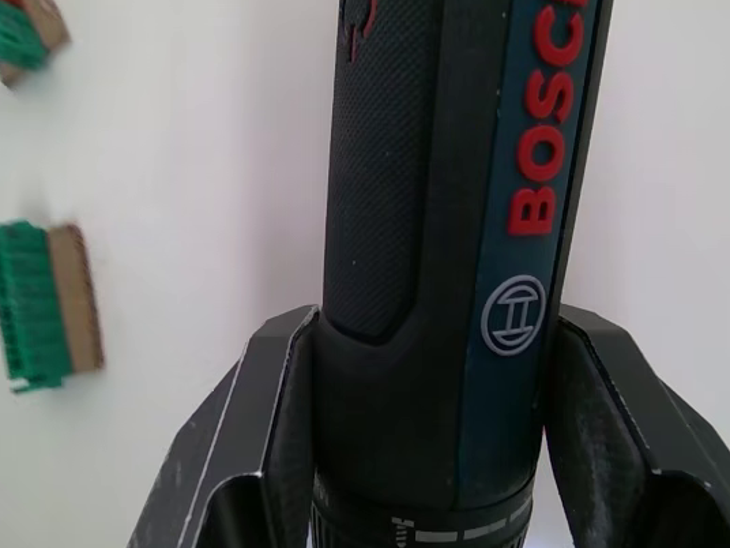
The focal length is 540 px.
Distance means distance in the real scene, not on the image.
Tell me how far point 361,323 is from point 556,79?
0.128 ft

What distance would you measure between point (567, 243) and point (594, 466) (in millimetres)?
30

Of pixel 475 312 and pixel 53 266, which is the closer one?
pixel 475 312

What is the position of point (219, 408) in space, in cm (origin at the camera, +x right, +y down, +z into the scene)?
(-1.8, 1.7, 6.8)

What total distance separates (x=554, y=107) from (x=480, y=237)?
18 millimetres

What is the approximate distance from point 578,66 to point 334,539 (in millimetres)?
77

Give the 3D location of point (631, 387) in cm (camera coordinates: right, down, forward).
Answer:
(3.3, 1.4, 6.5)

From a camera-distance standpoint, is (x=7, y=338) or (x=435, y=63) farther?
(x=7, y=338)

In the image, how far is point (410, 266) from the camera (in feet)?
0.22

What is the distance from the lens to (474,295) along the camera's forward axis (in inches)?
2.57

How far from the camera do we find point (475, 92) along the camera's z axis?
61 mm

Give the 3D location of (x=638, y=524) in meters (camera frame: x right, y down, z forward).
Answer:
(0.032, 0.029, 0.059)

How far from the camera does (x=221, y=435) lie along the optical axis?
64 millimetres

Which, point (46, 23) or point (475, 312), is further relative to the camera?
point (46, 23)

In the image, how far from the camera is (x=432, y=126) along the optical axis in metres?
0.06

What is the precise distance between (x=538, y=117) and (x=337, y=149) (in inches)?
1.07

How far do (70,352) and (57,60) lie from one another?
10.5cm

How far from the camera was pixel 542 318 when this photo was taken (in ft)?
0.23

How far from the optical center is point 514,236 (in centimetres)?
6.5

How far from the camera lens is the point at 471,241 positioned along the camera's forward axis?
6.4 cm

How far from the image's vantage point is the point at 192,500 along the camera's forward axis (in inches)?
2.28
